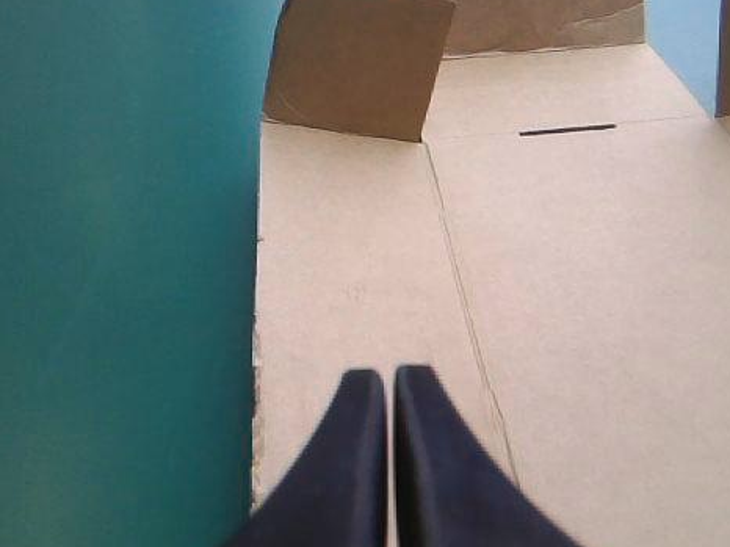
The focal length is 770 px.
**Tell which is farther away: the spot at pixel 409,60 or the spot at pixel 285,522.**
The spot at pixel 409,60.

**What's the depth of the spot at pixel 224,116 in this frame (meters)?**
0.494m.

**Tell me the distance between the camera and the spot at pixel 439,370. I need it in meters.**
0.337m.

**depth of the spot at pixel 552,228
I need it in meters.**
0.401m.

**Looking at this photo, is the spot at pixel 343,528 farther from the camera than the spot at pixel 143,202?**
No.

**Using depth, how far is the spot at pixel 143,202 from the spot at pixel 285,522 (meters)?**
0.381m.

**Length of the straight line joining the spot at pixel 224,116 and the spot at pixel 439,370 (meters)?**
0.245m.

